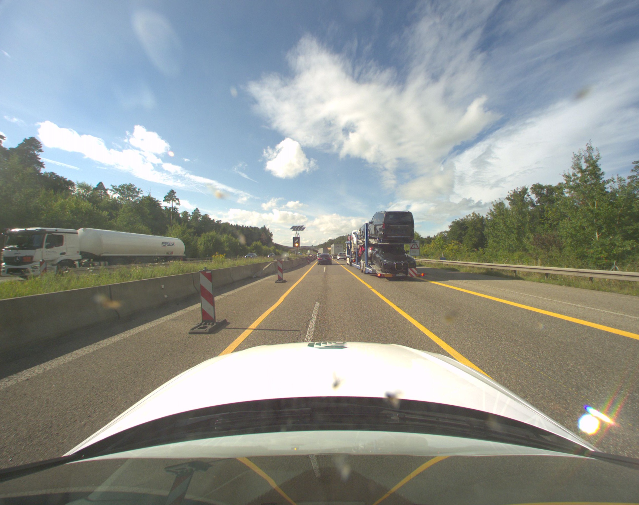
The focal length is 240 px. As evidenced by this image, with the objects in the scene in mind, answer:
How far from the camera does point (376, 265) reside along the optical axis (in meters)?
15.5

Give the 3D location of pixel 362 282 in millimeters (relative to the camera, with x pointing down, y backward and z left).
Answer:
(1585, -12014, -1925)

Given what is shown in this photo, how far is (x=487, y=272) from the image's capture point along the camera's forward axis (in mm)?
15564

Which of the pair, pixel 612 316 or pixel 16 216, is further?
pixel 16 216

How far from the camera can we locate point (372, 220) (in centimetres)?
1629

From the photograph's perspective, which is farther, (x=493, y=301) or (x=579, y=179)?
(x=579, y=179)

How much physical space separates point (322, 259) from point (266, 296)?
70.2 feet

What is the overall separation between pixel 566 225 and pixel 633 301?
60.0ft

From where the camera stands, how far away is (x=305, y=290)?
991 cm

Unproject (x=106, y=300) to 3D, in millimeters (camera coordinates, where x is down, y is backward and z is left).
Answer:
(1153, -5688, 5171)

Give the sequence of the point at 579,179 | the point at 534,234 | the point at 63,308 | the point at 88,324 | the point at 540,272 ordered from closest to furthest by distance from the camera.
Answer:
the point at 63,308, the point at 88,324, the point at 540,272, the point at 579,179, the point at 534,234

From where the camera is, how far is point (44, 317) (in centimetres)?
444

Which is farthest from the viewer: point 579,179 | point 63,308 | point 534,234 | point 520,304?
point 534,234

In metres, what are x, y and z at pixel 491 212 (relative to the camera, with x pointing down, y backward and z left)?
(-5.19, -32.58, -22.85)

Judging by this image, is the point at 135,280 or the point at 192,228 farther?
the point at 192,228

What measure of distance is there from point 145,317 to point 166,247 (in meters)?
21.8

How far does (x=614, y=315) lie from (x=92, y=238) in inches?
998

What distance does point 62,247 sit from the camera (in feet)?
48.8

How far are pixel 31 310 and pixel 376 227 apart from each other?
47.3ft

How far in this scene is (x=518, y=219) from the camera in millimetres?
28900

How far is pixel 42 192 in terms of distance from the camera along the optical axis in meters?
40.2

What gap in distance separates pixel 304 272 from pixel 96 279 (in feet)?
44.4

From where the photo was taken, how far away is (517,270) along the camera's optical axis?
15413 millimetres
